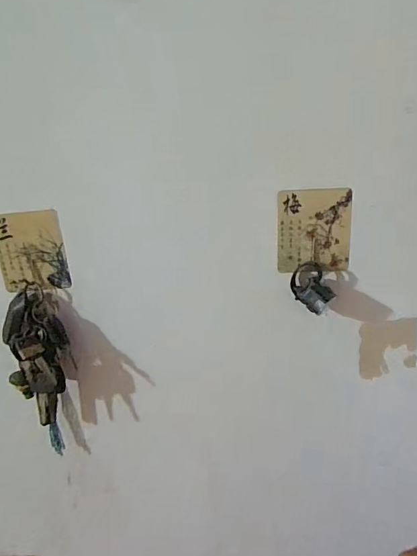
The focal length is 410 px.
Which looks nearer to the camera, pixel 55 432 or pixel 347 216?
pixel 347 216

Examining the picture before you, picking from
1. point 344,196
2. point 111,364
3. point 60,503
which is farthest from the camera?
point 60,503

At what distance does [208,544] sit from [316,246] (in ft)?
1.348

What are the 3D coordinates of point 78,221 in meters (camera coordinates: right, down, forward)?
(-0.137, -0.060, 0.443)

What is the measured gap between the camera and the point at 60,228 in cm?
43.5

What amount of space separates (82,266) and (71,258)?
1.4 centimetres

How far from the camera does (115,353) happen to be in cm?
46.7

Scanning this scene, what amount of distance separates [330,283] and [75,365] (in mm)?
293

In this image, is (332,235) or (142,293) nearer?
(332,235)

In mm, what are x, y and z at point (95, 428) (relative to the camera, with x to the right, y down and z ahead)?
(-138, 183, 493)

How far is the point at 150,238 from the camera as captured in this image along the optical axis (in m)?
0.484

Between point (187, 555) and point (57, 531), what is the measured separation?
0.568ft

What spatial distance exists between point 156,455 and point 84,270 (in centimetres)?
24.9

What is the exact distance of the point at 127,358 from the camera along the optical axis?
470mm

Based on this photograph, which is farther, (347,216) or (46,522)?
(46,522)

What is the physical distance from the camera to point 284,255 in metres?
0.433

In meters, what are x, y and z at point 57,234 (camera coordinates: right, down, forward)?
(-0.158, -0.046, 0.436)

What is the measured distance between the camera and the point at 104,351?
1.520 ft

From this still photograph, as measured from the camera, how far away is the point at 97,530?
0.526 meters

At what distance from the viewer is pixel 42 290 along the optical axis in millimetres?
441

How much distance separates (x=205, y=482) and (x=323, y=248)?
1.118ft

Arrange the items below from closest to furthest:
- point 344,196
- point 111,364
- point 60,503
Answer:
1. point 344,196
2. point 111,364
3. point 60,503

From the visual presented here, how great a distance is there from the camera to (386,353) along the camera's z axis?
454 mm
